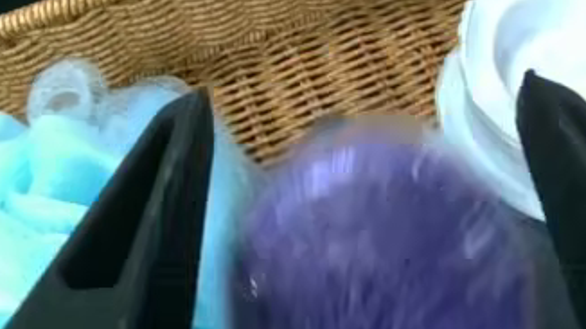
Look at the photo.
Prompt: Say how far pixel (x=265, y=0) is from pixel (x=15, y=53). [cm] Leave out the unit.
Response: 10.4

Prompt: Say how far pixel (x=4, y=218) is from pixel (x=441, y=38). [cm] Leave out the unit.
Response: 19.5

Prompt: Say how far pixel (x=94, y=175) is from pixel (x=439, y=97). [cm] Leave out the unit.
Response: 13.8

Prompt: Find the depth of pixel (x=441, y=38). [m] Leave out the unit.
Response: 0.262

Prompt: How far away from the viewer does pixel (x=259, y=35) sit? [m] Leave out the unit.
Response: 0.270

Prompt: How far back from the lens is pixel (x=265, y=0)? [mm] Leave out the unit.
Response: 251

